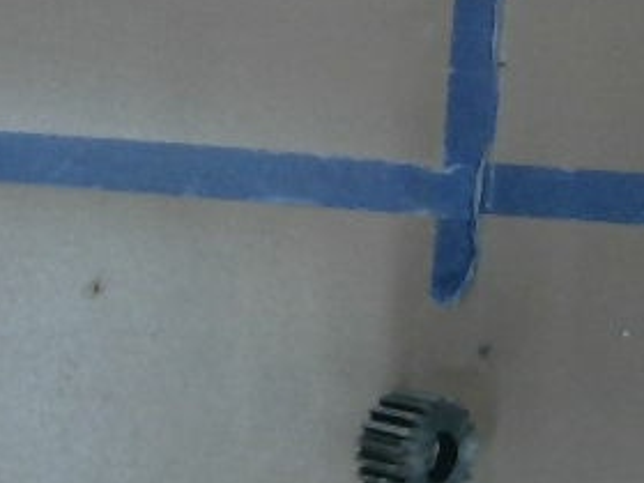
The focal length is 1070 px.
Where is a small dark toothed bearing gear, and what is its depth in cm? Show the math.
Position in the image: (419, 442)
Endpoints: (362, 438), (469, 465)
Apparent size = sqrt((469 - 362)^2 + (465 - 438)^2) = 110 px
True size: about 2.1 cm
Depth = focal length * true size / apparent size = 1070 * 2.1 / 110 = 20.4 cm
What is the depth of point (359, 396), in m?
0.211
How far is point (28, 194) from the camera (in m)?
0.208
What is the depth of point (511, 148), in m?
0.205
